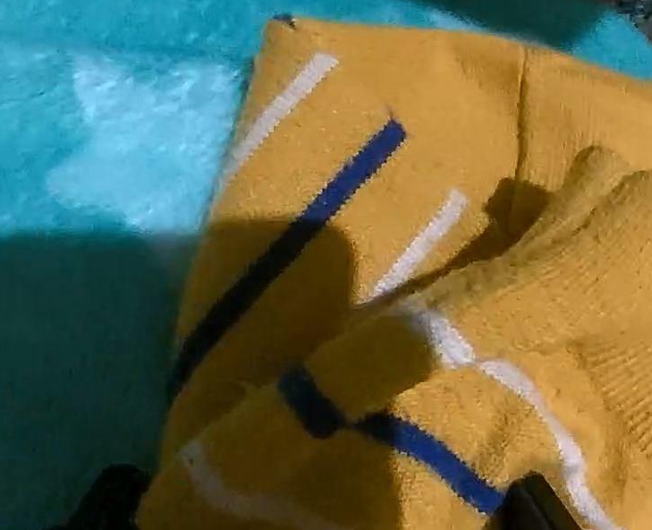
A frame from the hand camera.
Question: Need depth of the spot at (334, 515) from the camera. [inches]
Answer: Somewhere near 3.3 inches.

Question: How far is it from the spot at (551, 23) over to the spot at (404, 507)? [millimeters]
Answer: About 155 millimeters apart.

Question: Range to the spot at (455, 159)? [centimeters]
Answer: That's 12.5 centimeters.

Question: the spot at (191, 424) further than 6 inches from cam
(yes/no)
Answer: No.

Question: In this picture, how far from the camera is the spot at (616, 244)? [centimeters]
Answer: It's 9.1 centimeters away.

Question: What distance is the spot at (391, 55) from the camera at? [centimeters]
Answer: It's roughly 12.6 centimeters from the lens.

